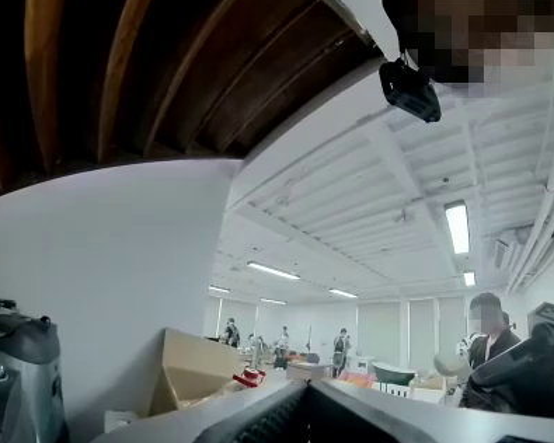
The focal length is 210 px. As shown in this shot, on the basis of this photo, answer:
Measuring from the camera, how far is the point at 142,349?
3.145 ft

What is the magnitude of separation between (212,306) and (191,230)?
4337 millimetres

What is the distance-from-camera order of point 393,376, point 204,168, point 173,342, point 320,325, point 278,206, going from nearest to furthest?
point 173,342
point 204,168
point 278,206
point 393,376
point 320,325

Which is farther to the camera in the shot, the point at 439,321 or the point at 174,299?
the point at 439,321

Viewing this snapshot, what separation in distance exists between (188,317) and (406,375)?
499.9cm

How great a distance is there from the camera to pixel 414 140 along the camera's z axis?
4.691 feet

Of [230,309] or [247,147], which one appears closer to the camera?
[247,147]

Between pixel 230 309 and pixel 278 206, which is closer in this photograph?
pixel 278 206

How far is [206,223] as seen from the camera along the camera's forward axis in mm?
1503

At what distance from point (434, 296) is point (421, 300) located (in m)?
0.328

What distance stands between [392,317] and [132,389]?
523.7 cm

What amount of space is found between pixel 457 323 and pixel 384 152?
15.239ft

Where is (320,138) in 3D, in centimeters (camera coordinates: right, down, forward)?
(26.2, -53.6, 133.8)

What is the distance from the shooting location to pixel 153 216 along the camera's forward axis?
1.248m

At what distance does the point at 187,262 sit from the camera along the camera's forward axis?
4.349 feet

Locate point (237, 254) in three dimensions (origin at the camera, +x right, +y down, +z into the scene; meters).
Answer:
(-0.722, 0.584, 3.841)

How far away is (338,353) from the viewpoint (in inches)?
179.97

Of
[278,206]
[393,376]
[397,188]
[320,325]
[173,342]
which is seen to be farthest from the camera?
[320,325]

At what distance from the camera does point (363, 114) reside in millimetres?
1125

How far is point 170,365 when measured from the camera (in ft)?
2.976

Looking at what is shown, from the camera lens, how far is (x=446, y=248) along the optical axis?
237.9cm

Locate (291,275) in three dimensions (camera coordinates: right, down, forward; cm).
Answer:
(27.0, 107.5, 414.3)

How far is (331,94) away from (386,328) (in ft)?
16.876
